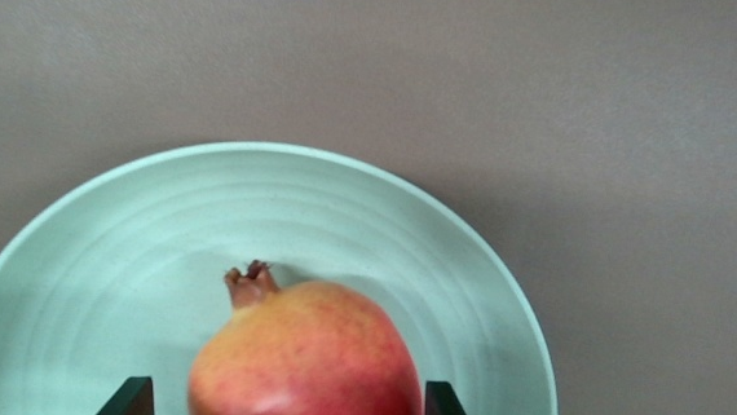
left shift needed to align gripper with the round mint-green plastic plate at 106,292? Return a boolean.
true
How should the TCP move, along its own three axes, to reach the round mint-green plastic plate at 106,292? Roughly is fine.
left: 73mm, up: 25mm and forward: 31mm
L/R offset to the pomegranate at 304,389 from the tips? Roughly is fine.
right: 4mm
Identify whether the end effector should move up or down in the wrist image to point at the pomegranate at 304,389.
up
